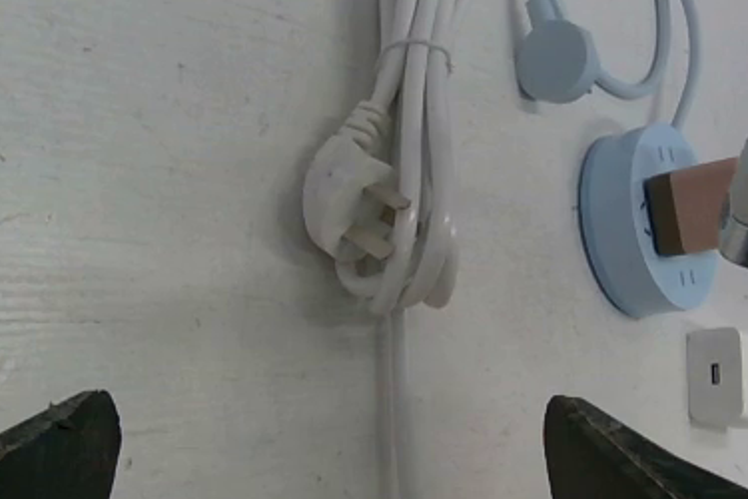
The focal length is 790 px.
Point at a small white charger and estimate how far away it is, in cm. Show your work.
Pixel: (733, 366)
Endpoints: (732, 328), (732, 426)
Size in the image = 426 - 328 = 98 px
Real size ≈ 5.6 cm
Distance = focal length * real size / size in the image = 790 * 5.6 / 98 = 45.1 cm
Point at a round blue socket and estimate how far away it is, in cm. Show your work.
Pixel: (643, 282)
Endpoints: (625, 134), (664, 312)
Size in the image = sqrt((664 - 625)^2 + (312 - 134)^2) = 182 px
Real size ≈ 9.2 cm
Distance = focal length * real size / size in the image = 790 * 9.2 / 182 = 39.9 cm
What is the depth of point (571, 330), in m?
0.382
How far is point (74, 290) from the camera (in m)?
0.210
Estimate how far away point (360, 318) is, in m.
0.283
